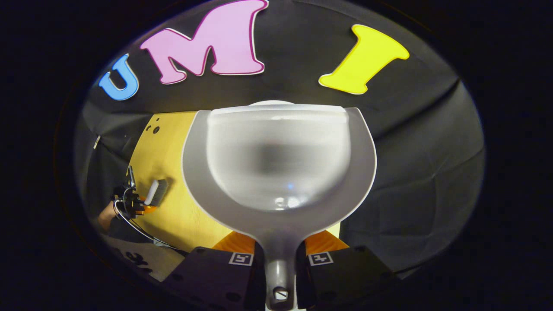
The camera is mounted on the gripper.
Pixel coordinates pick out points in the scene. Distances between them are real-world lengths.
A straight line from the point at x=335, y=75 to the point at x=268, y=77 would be 0.184 m long.
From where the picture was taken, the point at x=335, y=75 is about 0.279 m away.
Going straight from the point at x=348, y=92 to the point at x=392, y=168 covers 0.426 m.
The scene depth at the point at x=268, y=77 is 0.329 m.
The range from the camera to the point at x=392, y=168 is 0.462 m.
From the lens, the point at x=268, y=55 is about 0.237 m away.
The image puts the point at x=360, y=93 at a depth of 0.322 m.
